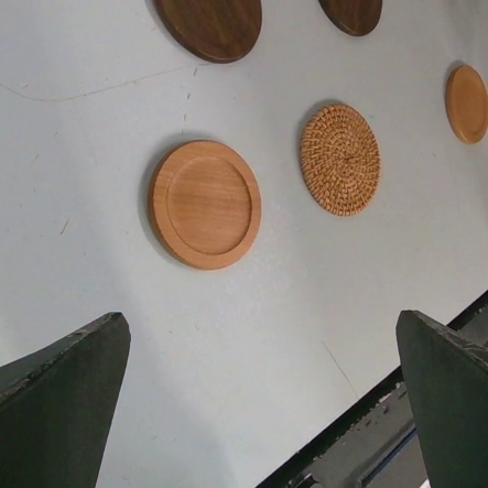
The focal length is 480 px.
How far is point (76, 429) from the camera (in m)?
0.11
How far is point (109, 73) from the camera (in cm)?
29.2
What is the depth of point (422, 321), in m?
0.13
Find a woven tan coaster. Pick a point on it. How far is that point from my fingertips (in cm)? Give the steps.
Where the fingertips would meet: pixel (260, 325), depth: about 14.9 cm
Woven tan coaster: pixel (338, 140), depth: about 41.4 cm
Ahead = object depth - fingertip depth = 41.4 - 14.9 = 26.5 cm
Right of the fingertips: about 6.5 cm
Down from the fingertips: about -12.8 cm
Straight-line distance = sqrt(ahead^2 + right^2 + down^2) = sqrt(26.5^2 + 6.5^2 + (-12.8)^2) = 30.1 cm
